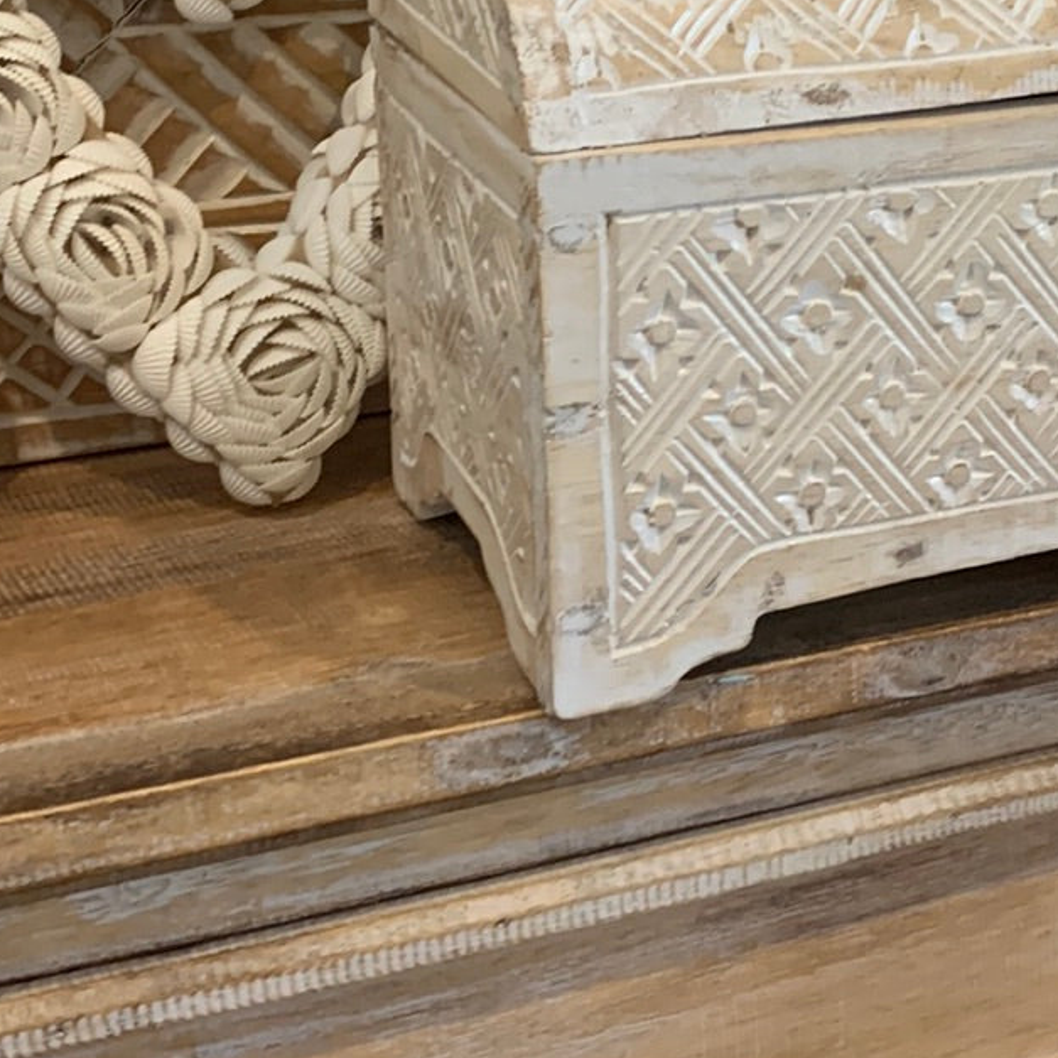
- I'd like the real length of the box side panel @ (463, 329), please. Tell me briefly.
- About 9.3 inches.
- Camera distance of the box front panel @ (900, 360)? Tell me briefly.
- Approximately 38.5 inches.
